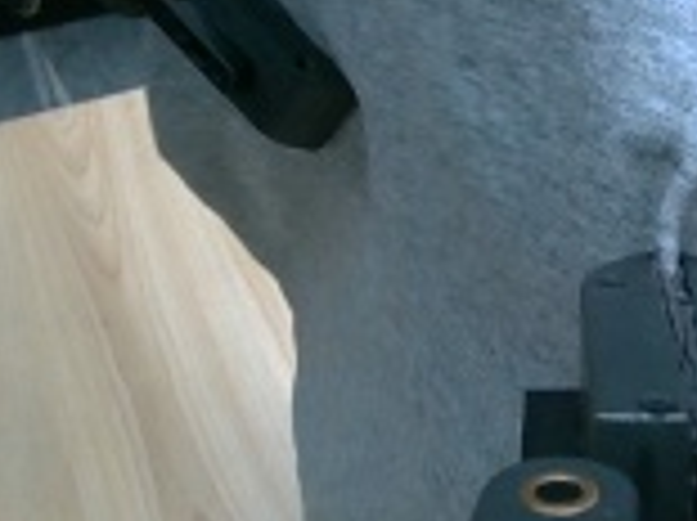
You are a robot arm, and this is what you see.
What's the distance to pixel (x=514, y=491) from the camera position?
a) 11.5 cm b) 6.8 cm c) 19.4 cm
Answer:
b) 6.8 cm
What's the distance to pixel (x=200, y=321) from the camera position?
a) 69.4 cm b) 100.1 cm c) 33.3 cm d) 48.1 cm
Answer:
d) 48.1 cm
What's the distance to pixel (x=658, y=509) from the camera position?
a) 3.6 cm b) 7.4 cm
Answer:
b) 7.4 cm
